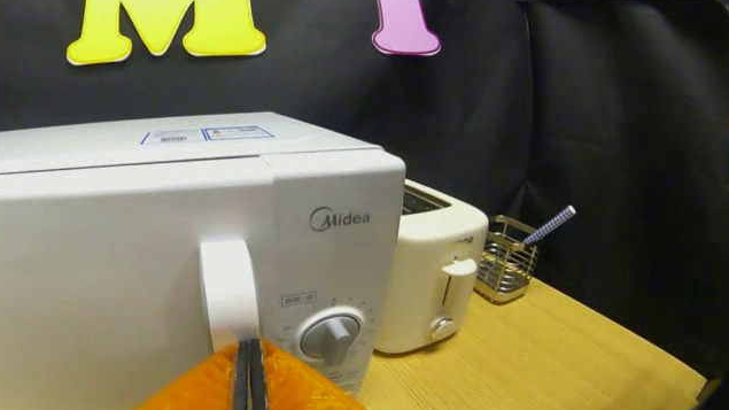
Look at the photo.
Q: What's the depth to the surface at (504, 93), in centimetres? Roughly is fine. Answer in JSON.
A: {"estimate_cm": 79}
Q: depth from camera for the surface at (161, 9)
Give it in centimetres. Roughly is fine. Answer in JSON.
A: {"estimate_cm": 45}
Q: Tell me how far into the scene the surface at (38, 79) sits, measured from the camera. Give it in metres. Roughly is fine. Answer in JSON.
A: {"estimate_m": 0.36}
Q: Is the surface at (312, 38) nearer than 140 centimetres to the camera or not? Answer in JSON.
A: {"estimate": true}
